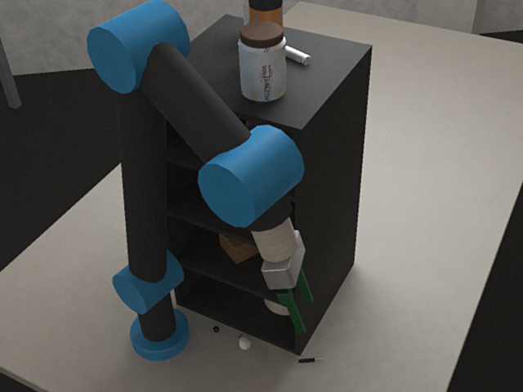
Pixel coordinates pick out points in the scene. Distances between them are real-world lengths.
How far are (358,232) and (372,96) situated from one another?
2.221 feet

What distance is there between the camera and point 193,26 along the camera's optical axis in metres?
3.969

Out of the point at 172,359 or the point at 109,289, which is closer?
the point at 172,359

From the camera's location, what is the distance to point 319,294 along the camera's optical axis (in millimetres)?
1462

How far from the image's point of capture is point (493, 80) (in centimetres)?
231.4

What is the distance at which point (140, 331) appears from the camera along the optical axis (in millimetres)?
1488

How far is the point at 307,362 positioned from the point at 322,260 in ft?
0.771

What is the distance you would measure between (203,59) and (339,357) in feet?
2.323

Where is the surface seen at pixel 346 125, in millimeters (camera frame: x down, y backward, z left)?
(-136, -1272, -163)

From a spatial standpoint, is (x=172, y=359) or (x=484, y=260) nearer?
(x=172, y=359)

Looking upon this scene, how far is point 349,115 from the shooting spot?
4.175ft

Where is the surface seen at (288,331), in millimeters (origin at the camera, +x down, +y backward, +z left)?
(308, -1503, -60)

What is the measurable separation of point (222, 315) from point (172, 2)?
274.3 centimetres

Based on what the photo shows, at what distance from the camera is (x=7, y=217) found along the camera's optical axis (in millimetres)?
3038

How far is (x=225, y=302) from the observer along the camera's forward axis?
157.3 cm

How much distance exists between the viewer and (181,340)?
57.77 inches

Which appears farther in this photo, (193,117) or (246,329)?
(246,329)
